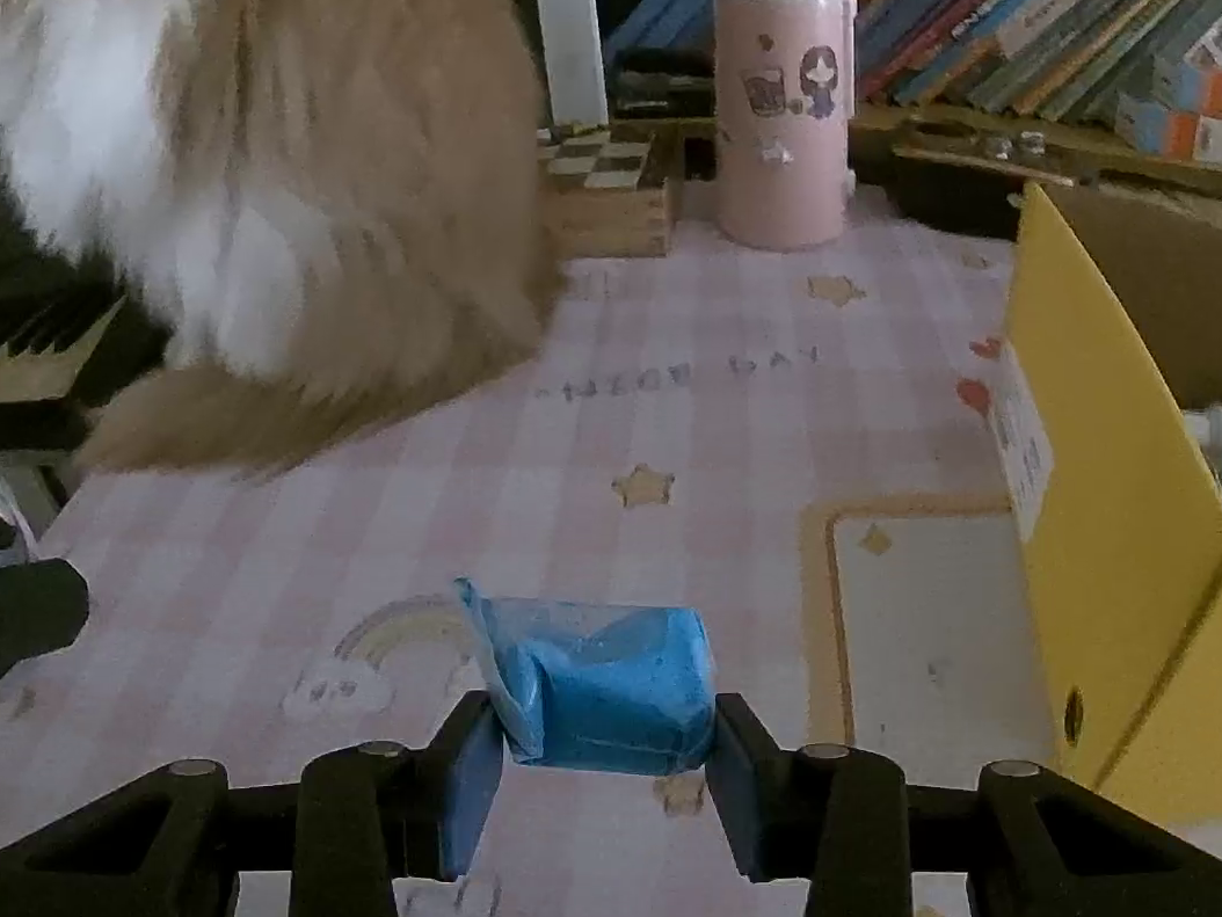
Compared with the small blue plastic-wrapped packet located at (617, 686), is the pink cylindrical container located at (779, 121) the object that calls for a wider grip from the robot hand?
[1] yes [2] no
1
Suppose the right side of the image were blacked out. Would the part of the yellow cardboard box located at (1209, 617) be hidden?
[1] no [2] yes
2
When grasped by the same hand, would the pink cylindrical container located at (779, 121) stick out less far from the fingers than the small blue plastic-wrapped packet located at (617, 686)?
[1] no [2] yes
1
Were the photo reflected across its vertical midline, where would the yellow cardboard box located at (1209, 617) end up, left or right?
[1] left [2] right
1
